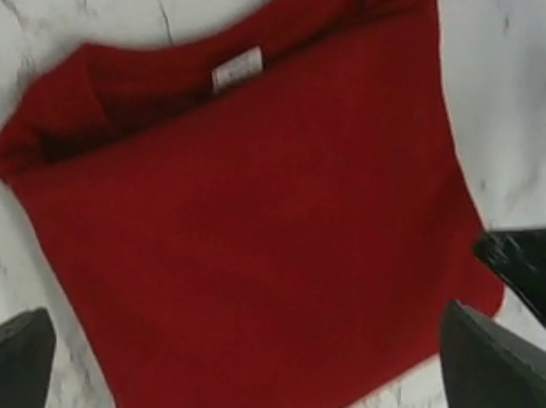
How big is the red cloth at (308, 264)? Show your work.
True span ~ 19.8 cm
Opposite edges: (198, 41), (371, 389)
Span in pixels = sqrt((371 - 198)**2 + (389 - 41)**2) = 389 px
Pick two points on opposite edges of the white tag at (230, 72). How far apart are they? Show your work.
True span ~ 2.7 cm
Opposite edges: (213, 81), (262, 57)
Span in pixels = sqrt((262 - 213)**2 + (81 - 57)**2) = 55 px
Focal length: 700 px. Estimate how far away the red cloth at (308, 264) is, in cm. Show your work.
Depth = focal length * true span / span in pixels = 700 * 19.8 / 389 = 35.6 cm
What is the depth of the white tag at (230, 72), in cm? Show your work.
Depth = focal length * true span / span in pixels = 700 * 2.7 / 55 = 34.4 cm
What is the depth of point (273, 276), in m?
0.339
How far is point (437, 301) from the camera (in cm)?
37.7
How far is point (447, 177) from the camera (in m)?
0.383
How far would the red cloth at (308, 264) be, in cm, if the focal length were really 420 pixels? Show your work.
Depth = focal length * true span / span in pixels = 420 * 19.8 / 389 = 21.4 cm
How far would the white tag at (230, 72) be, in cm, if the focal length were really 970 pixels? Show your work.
Depth = focal length * true span / span in pixels = 970 * 2.7 / 55 = 47.6 cm
